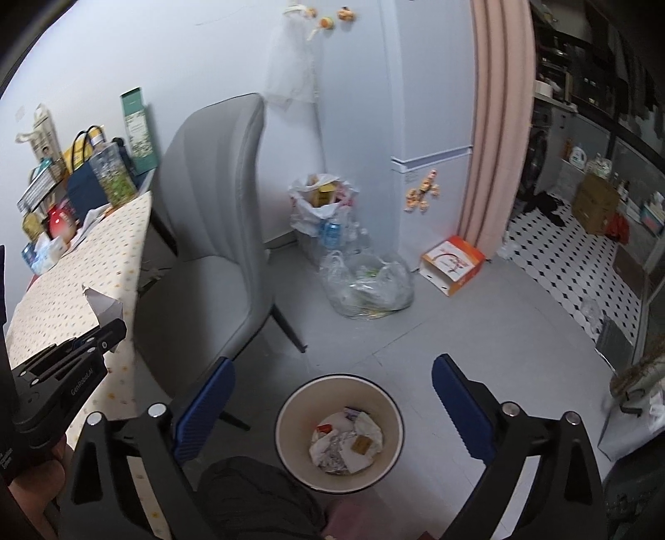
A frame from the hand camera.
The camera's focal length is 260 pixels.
Estimate the true distance between the surface at [308, 110] and the surface at [500, 143].
Approx. 851 mm

What depth does the camera see the surface at [308, 110] at?
Approx. 975 mm

What depth would a depth sensor at the camera report for the surface at [525, 381]?
Approx. 755 mm

how far away is the surface at [377, 363] from the camera in this shot
Approx. 924 mm

Which has the lower depth value, the surface at [500, 143] or the surface at [410, 100]?
The surface at [410, 100]

The surface at [523, 136]: more than 400 mm from the lens or not? (yes/no)
Yes

